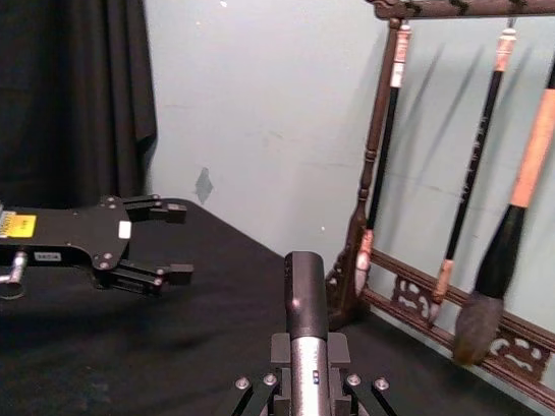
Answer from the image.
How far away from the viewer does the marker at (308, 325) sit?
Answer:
15.4 cm.
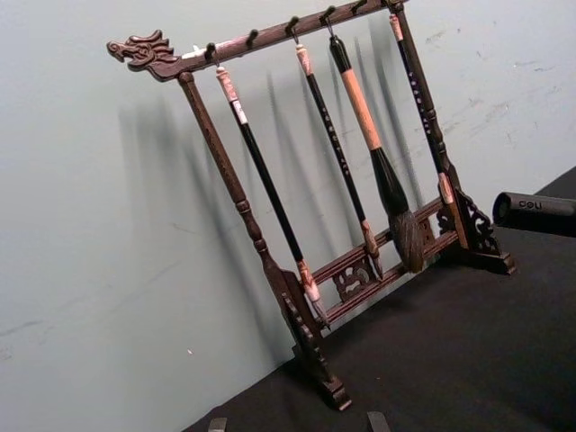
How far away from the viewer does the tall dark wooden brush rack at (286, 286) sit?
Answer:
31.5 cm.
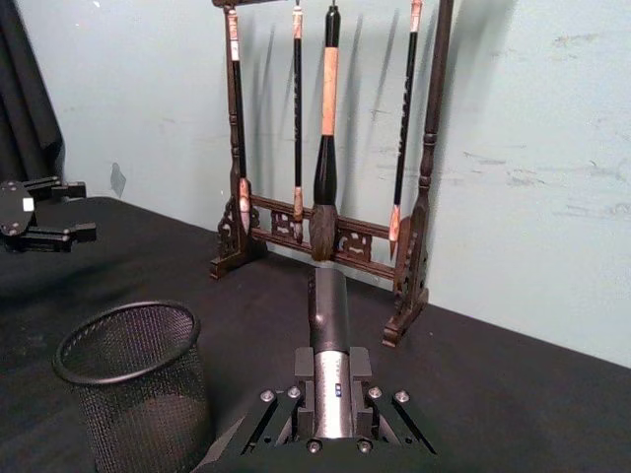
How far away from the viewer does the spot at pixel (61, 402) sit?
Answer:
32.2 cm.
